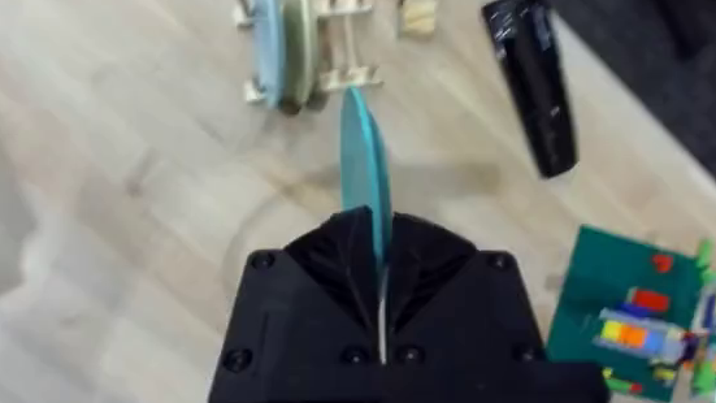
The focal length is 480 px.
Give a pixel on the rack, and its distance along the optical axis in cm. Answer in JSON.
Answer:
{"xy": [347, 42], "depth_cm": 45.2}

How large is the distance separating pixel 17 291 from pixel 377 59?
38.8 centimetres

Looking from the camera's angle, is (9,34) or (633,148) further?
(633,148)

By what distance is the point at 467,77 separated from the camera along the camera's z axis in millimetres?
469

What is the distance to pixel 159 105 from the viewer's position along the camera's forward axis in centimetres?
43.9

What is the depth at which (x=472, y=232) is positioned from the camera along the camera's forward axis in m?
0.479

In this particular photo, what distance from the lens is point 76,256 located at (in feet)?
1.438

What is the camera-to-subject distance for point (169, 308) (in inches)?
17.70

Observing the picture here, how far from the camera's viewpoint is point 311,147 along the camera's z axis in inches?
17.96

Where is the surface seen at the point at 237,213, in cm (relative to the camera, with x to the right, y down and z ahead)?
(-11.3, 1.1, 45.2)

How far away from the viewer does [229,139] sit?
0.447m

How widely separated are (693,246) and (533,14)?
0.319 metres

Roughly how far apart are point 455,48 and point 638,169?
0.237 meters

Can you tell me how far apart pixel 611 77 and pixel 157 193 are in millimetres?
467

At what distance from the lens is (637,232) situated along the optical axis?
19.67 inches

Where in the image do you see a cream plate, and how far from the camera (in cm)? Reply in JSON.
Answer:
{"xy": [296, 22], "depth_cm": 34.7}

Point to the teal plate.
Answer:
[361,159]

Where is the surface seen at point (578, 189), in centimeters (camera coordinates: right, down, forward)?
(23.2, -1.3, 48.9)

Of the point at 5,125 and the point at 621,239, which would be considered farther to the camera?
the point at 621,239

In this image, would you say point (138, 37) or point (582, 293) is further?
point (582, 293)
